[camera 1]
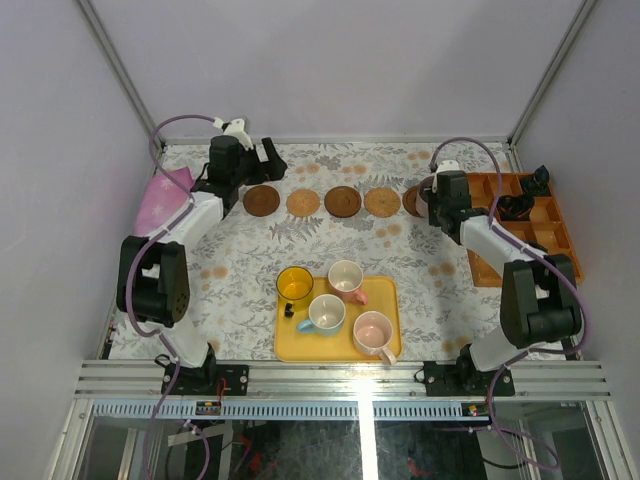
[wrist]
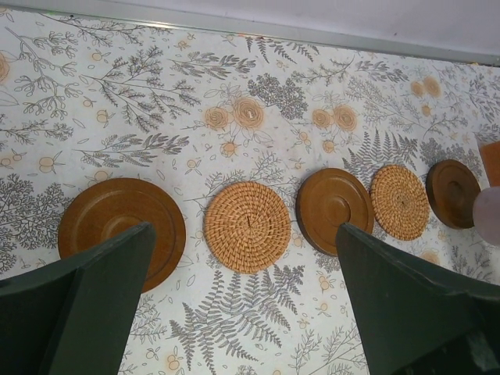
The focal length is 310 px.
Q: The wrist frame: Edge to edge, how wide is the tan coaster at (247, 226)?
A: Looks like 9.6 cm.
